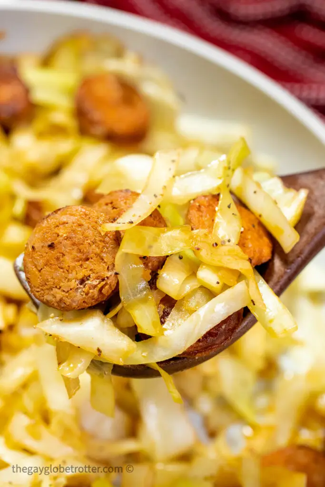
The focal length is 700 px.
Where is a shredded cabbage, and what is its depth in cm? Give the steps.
Pixel: (191, 327)
Edges: (125, 364), (247, 290)
Apparent size = √((247 − 125)² + (364 − 290)²) = 143 px
Physical size ≈ 3.8 cm
Depth = focal length × physical size / apparent size = 700 × 3.8 / 143 = 18.6 cm
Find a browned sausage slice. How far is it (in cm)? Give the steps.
Pixel: (72, 258)
Edges: (65, 310), (77, 206)
Apparent size = √((77 − 65)² + (310 − 206)²) = 105 px
Physical size ≈ 2.8 cm
Depth = focal length × physical size / apparent size = 700 × 2.8 / 105 = 18.7 cm
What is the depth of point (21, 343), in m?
0.259
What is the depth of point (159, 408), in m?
0.263
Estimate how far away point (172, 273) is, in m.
0.189
